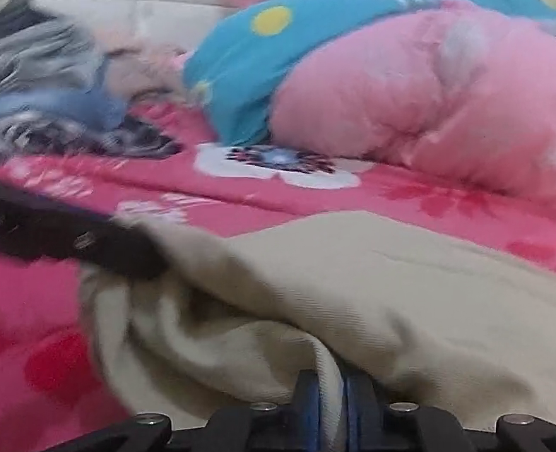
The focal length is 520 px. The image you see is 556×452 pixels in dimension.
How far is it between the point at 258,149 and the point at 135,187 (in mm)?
229

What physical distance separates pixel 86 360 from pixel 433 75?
522 mm

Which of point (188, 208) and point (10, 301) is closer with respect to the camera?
point (10, 301)

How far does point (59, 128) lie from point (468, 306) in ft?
1.713

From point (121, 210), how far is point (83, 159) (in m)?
0.175

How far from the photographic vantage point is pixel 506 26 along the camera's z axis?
23.12 inches

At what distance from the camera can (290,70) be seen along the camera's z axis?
675mm

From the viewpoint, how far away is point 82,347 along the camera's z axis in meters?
0.251

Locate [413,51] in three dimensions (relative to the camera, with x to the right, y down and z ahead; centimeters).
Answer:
(16.4, -21.8, 61.7)

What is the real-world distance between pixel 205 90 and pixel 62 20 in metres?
0.249

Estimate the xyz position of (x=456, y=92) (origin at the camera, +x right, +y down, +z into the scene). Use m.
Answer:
(0.207, -0.160, 0.587)

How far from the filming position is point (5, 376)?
229 mm

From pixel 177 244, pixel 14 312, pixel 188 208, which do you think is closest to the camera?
pixel 177 244

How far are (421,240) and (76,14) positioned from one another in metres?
1.039

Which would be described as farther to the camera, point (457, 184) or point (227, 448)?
point (457, 184)

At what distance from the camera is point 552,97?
52.3cm

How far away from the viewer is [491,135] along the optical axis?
0.555 metres

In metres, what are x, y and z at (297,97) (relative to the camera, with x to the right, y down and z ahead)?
(0.022, -0.163, 0.654)

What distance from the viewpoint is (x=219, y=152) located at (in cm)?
67.9

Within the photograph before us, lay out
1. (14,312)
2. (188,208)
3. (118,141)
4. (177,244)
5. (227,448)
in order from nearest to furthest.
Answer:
(227,448), (177,244), (14,312), (188,208), (118,141)

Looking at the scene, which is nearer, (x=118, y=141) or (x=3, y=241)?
(x=3, y=241)

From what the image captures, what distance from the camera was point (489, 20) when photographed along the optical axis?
600mm

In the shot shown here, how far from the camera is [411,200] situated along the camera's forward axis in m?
0.562
